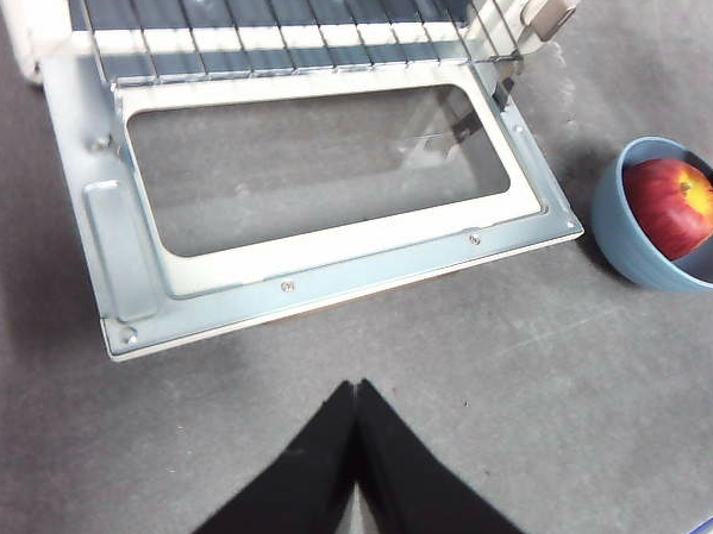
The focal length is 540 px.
Is the surface at x=27, y=199 set back farther from the camera than the surface at x=663, y=516?
A. No B. Yes
A
If you measured straight from the surface at x=398, y=133 to the surface at x=192, y=356 with a ruler, what would you get?
A. 0.219 m B. 0.364 m
A
What depth would a depth sensor at the camera report for the surface at x=192, y=356?
A. 0.141 m B. 0.288 m
B
Estimate depth: the surface at x=398, y=133.
A. 0.400 m B. 0.647 m C. 1.046 m D. 1.690 m
A
Distance of the surface at x=535, y=415 from the lens?
A. 1.635 m B. 0.344 m C. 0.158 m D. 0.750 m
B
Depth to the surface at x=356, y=118, please.
A. 0.757 m B. 0.393 m
B
Report the depth value at the surface at x=521, y=525.
A. 0.658 m B. 0.312 m
B
